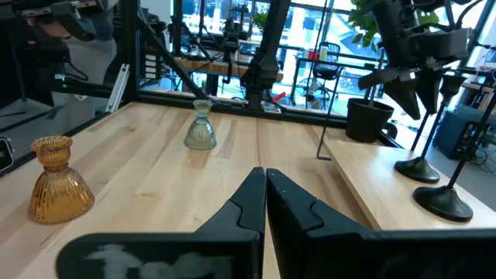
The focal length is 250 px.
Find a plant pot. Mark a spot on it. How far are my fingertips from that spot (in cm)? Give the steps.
Where the fingertips would meet: pixel (270, 182), depth ~ 10.9 cm
Plant pot: pixel (367, 118), depth ~ 67.0 cm
Ahead = object depth - fingertip depth = 67.0 - 10.9 = 56.1 cm
Right of the fingertips ~ 31.4 cm
Down from the fingertips ~ -7.3 cm
Distance = sqrt(ahead**2 + right**2 + down**2) = sqrt(56.1**2 + 31.4**2 + (-7.3)**2) = 64.7 cm
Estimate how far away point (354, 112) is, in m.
0.686
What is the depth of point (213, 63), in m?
1.410
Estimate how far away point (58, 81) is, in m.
0.752
